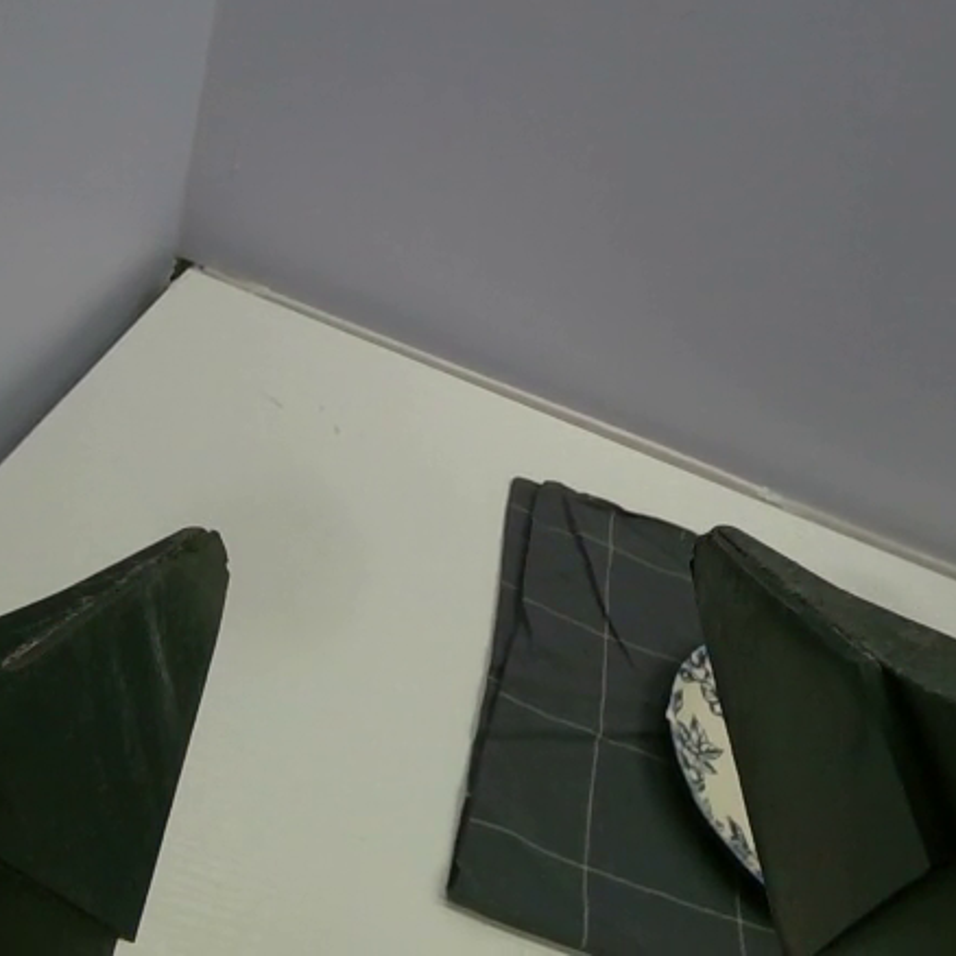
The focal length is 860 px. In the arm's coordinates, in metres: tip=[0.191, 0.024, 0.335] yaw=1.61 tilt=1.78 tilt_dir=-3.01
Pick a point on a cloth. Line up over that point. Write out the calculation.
Cloth: at (586, 736)
Going straight down, the gripper lands: below the picture
Offset right in the picture ~ 0.192 m
Offset up in the picture ~ 0.205 m
Picture right, in the arm's axes = (cos(yaw), sin(yaw)) = (cos(1.61), sin(1.61)) = (-0.039, 0.999)
Picture up, in the arm's axes = (-sin(yaw), cos(yaw)) = (-0.999, -0.039)
Move = offset right * picture right + offset up * picture up = 0.192 * (-0.039, 0.999) + 0.205 * (-0.999, -0.039) = (-0.212, 0.184) m
New position = tip + move = (0.191, 0.024) + (-0.212, 0.184) = (-0.021, 0.208) m
Distance to move = sqrt((-0.212)**2 + 0.184**2) = 0.281 m
Lined up to begin with (within 0.02 m)? 0.281 >= 0.02, so no
